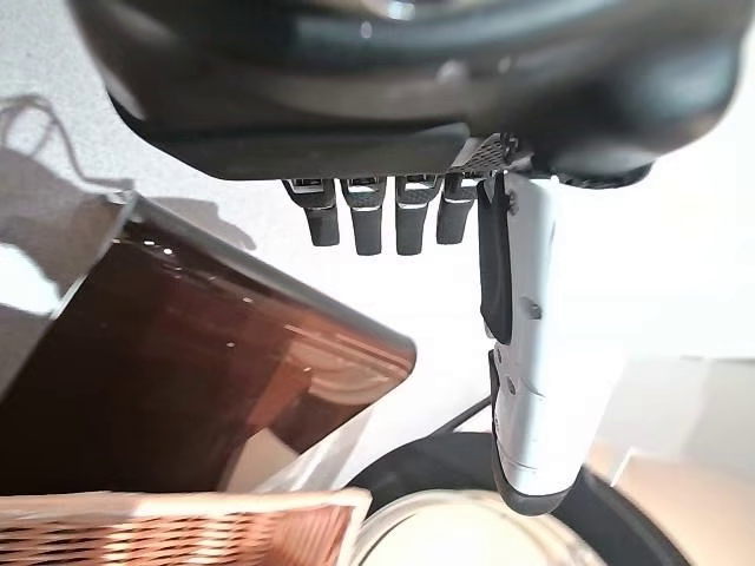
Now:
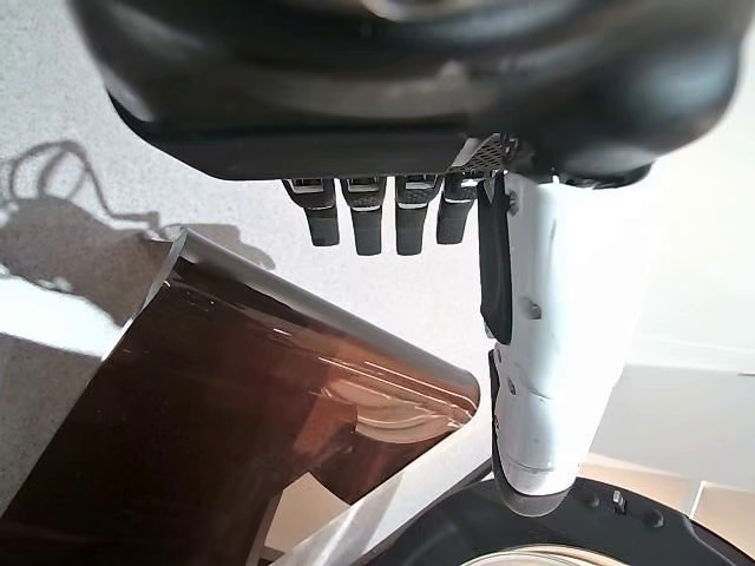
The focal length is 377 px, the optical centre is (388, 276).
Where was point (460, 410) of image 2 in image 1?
[400, 371]
